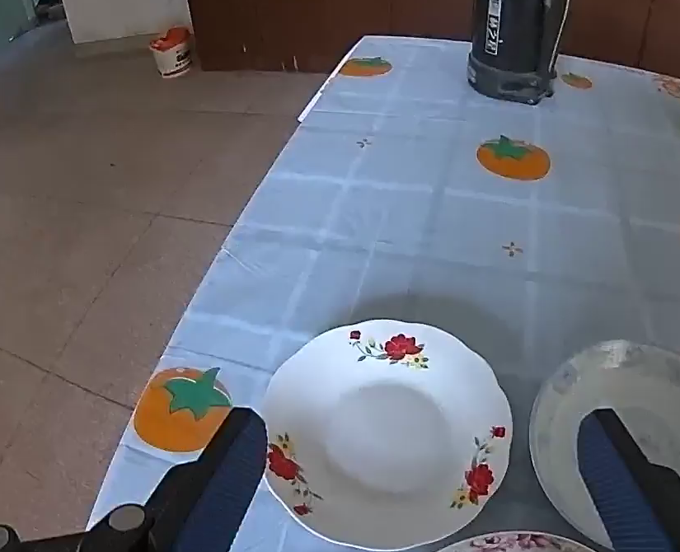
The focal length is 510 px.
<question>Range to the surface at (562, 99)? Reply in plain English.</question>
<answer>Close to 66 cm.</answer>
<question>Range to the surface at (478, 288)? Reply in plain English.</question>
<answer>Close to 44 cm.</answer>
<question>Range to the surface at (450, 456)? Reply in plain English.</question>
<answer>Close to 33 cm.</answer>
